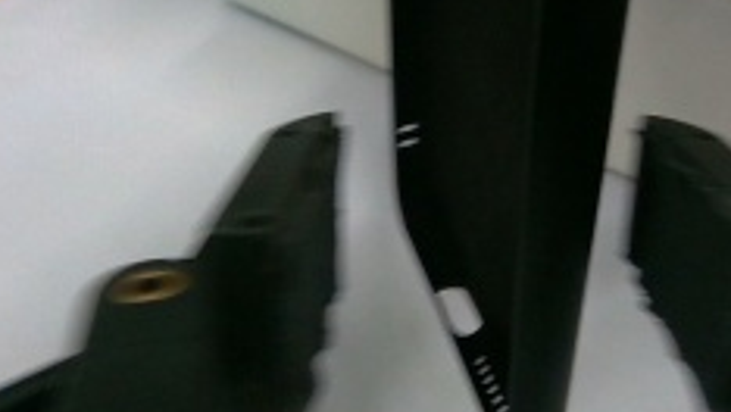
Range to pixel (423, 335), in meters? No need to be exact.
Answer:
Approx. 0.23 m
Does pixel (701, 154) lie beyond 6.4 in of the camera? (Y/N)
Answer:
N
